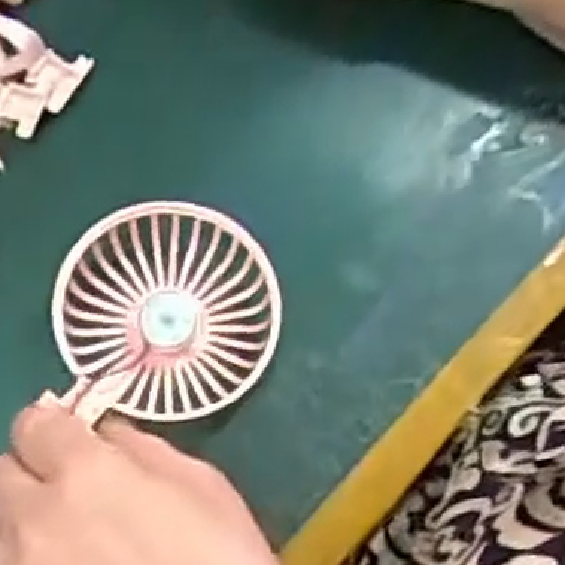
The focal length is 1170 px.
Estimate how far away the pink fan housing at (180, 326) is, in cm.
48.1
